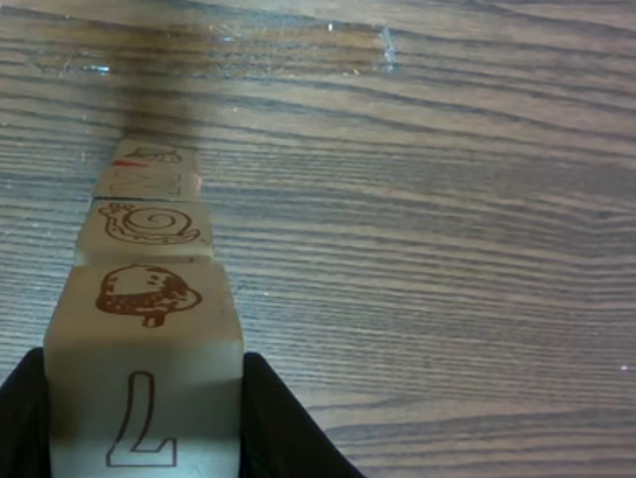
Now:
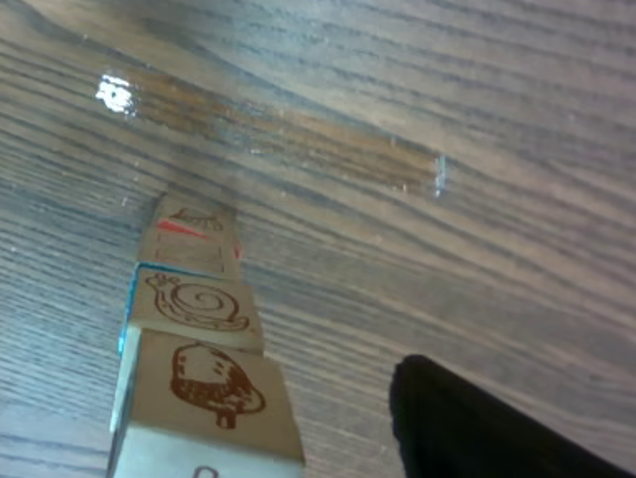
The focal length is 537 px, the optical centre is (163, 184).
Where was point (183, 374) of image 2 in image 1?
[112, 291]
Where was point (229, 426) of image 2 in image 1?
[157, 324]
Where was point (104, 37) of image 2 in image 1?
[17, 0]
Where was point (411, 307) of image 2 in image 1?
[394, 190]
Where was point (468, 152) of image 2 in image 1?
[411, 18]
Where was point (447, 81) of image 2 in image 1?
out of view
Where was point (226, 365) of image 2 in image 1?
[162, 276]
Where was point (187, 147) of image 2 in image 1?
[128, 88]
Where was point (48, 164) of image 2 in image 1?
[1, 139]
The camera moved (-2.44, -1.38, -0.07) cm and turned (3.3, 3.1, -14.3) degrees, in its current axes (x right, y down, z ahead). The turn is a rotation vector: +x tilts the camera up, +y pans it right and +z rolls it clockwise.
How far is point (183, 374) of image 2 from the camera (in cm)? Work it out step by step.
Match in image 1: (112, 291)
Lens distortion: small
With the camera's turn undone = (112, 291) rotated by (-3.3, -3.1, 14.3) degrees = (53, 304)
Shift in x = 53 − 183 = -130 px
Pixels from centre = 53 − 163 = -110 px
Depth = (focal length × move right − pixels from centre × move ahead) / shift = (537 × (-2.44) − (-110) × (-0.07)) / (-130) = (-1310.28 − 7.7) / (-130) = -1317.98 / (-130) = 10.1 cm
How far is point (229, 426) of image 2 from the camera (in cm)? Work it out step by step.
Match in image 1: (157, 324)
Lens distortion: small
With the camera's turn undone = (157, 324) rotated by (-3.3, -3.1, 14.3) degrees = (89, 348)
Shift in x = 89 − 229 = -140 px
Pixels from centre = 89 − 163 = -74 px
Depth = (focal length × move right − pixels from centre × move ahead) / shift = (537 × (-2.44) − (-74) × (-0.07)) / (-140) = (-1310.28 − 5.18) / (-140) = -1315.46 / (-140) = 9.4 cm
